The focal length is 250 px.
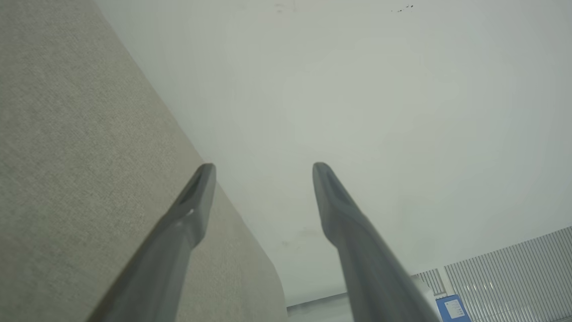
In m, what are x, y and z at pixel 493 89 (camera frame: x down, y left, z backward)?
(-0.197, -0.575, -0.683)

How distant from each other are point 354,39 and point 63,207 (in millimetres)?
585

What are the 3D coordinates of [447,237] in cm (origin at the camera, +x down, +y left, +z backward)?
(32.0, -67.2, -104.9)

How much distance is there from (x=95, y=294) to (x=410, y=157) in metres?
0.817

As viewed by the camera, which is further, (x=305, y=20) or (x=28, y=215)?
(x=305, y=20)

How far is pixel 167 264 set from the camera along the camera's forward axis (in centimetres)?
6.5

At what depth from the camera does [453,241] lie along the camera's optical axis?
41.78 inches

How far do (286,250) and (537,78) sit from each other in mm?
959

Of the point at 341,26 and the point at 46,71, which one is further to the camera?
the point at 341,26

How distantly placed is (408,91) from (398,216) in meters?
0.504

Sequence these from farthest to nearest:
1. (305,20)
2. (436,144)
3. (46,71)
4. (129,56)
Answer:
1. (436,144)
2. (305,20)
3. (129,56)
4. (46,71)

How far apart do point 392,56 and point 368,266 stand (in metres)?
0.635

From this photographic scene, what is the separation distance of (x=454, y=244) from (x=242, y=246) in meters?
1.003

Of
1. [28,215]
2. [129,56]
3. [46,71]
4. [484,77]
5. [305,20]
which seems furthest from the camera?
[484,77]

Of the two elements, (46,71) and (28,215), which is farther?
(46,71)

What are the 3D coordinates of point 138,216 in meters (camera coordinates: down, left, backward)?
(0.057, 0.152, -0.243)

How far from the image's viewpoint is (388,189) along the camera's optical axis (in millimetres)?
855

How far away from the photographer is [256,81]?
22.32 inches

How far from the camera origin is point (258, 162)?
0.702 meters

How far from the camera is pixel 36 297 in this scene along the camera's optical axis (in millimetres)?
138

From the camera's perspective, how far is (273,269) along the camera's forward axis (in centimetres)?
70.2

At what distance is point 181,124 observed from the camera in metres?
0.593

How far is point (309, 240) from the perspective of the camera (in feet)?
3.135
